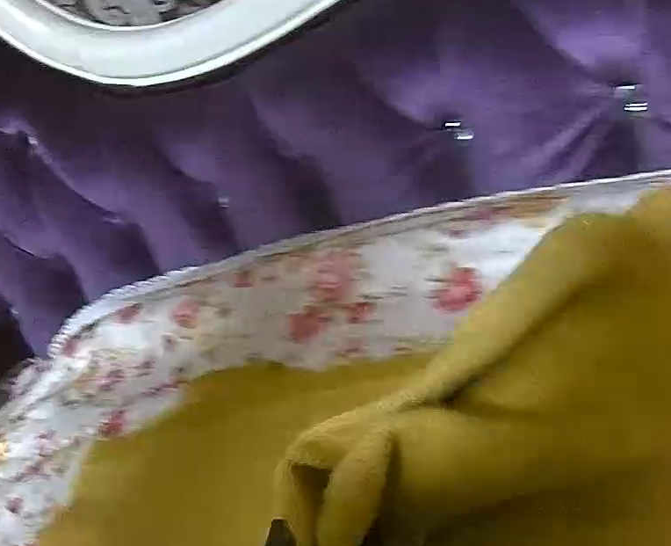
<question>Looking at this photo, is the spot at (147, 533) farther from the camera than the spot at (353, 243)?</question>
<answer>No</answer>
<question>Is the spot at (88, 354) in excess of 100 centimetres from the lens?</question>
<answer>No</answer>
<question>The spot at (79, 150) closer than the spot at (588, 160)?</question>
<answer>No</answer>
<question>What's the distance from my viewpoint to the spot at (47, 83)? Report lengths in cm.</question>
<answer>Looks like 49.7 centimetres.</answer>
